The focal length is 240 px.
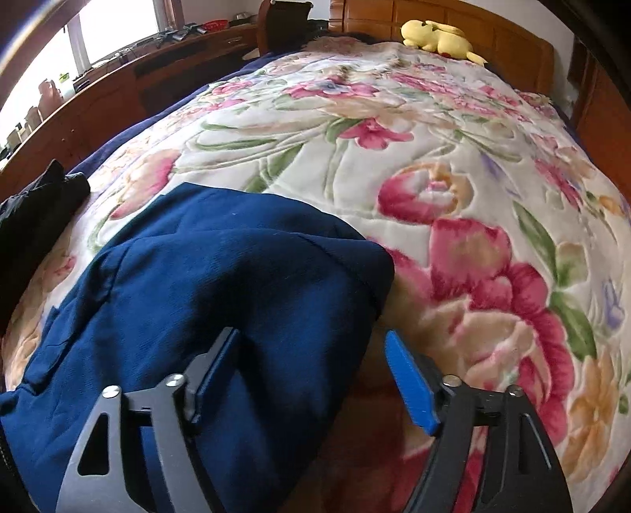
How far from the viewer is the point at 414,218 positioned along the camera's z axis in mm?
225

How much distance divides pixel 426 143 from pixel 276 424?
1.313 feet

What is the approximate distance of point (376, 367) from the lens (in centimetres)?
14.8

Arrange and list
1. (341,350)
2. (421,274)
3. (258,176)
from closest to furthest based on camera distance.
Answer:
(341,350)
(421,274)
(258,176)

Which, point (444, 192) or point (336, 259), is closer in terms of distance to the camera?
point (336, 259)

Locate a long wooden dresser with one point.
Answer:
[118,79]

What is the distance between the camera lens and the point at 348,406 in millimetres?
136

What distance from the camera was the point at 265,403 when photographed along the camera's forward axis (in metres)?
0.100

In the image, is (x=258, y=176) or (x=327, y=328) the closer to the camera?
(x=327, y=328)

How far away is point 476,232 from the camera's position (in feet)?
0.708

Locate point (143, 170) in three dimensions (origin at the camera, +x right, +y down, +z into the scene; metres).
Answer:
(-0.277, -0.161, 0.304)

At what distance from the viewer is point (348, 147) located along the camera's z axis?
1.005 feet

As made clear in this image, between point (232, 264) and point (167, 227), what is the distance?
0.114m

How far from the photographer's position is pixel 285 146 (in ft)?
1.025

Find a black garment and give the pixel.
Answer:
(31,213)

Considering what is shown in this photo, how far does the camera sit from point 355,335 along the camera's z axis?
4.80 inches

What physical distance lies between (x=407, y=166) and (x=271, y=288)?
9.71 inches

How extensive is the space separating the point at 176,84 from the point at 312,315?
147.1 cm

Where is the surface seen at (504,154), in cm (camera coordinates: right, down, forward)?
(37.9, -22.6, 32.8)
